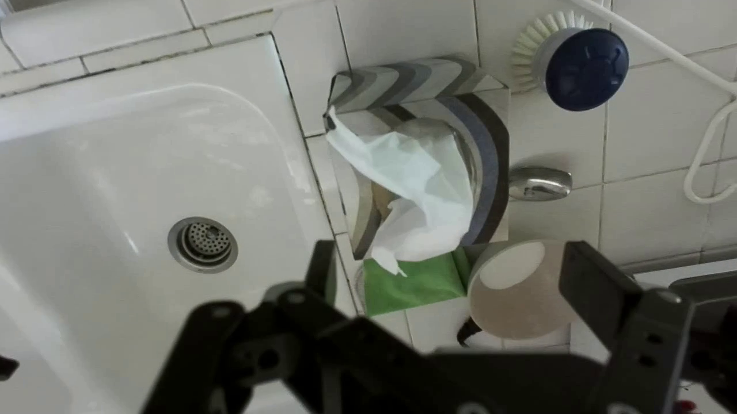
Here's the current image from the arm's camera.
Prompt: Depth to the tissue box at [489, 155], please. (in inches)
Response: 10.5 inches

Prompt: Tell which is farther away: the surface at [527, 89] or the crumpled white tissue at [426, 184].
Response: the surface at [527, 89]

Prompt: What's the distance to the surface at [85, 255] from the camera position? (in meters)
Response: 0.609 meters

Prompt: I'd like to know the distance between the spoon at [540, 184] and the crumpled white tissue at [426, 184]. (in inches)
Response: 9.0 inches

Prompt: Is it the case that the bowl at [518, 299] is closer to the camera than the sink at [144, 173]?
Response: yes

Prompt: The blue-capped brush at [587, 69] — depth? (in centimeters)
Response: 30.0 centimeters

